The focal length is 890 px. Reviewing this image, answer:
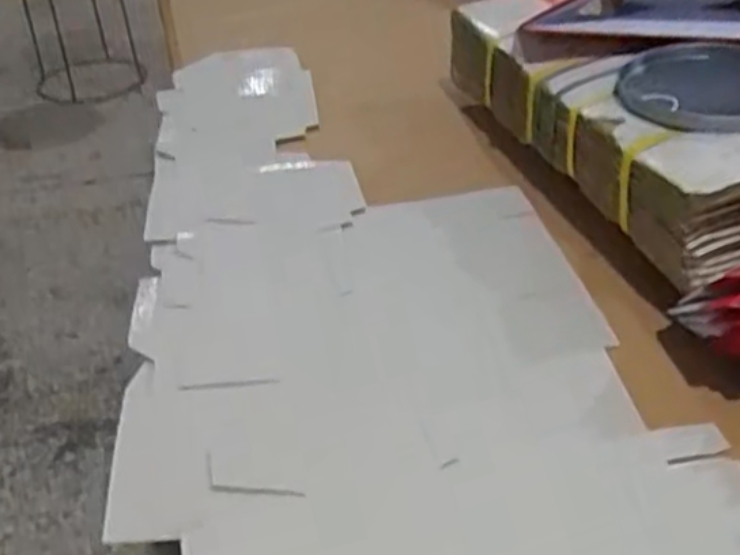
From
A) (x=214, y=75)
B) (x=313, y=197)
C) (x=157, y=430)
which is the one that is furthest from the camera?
(x=214, y=75)

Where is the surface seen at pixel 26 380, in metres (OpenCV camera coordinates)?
(-0.699, 0.208, 1.848)

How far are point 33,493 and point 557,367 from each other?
121.7 centimetres

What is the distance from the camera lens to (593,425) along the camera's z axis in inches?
25.11

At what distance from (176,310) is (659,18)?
55.0 centimetres

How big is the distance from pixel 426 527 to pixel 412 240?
0.34 metres

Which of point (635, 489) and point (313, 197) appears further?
point (313, 197)

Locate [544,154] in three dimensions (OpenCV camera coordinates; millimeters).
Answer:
(181, -128, 914)

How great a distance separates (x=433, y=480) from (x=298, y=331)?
186 millimetres

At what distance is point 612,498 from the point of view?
0.58 meters

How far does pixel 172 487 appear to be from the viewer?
1.973ft

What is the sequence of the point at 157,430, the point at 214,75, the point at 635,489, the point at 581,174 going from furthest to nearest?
the point at 214,75 > the point at 581,174 > the point at 157,430 > the point at 635,489

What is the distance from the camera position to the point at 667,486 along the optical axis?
58.7cm

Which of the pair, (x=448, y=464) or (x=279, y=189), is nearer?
(x=448, y=464)

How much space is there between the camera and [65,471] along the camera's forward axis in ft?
5.38

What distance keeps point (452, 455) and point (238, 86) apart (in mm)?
697

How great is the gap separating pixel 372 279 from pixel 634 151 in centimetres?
25.2

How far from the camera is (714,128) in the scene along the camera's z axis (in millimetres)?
726

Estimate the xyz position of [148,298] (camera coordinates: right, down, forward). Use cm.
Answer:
(-19.4, 1.8, 79.0)

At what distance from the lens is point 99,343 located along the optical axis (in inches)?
76.25

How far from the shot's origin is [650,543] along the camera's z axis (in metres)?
0.55

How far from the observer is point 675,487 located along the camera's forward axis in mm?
587

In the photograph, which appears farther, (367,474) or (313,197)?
(313,197)
